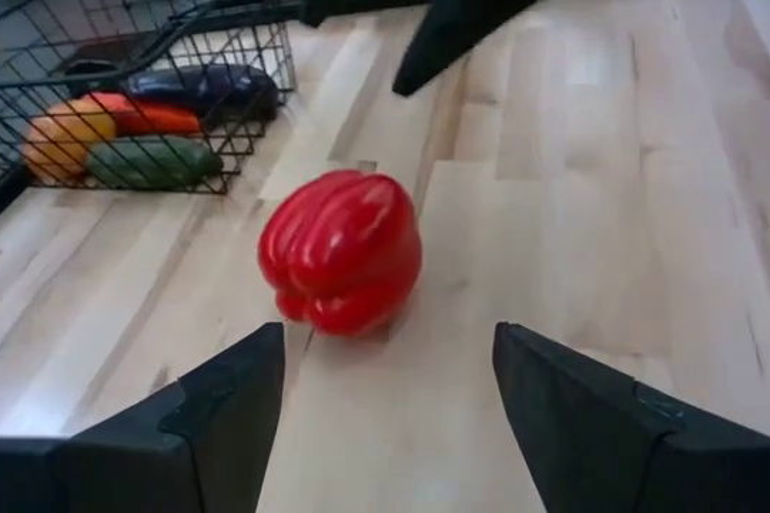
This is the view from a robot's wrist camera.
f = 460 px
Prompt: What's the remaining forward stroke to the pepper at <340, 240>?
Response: 3.9 in

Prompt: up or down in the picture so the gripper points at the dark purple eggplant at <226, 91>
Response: up

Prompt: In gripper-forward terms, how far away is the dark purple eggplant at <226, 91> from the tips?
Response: 13.9 in

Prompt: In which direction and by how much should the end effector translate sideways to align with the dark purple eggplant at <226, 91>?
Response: left 4.9 in

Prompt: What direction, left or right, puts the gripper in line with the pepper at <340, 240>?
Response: left

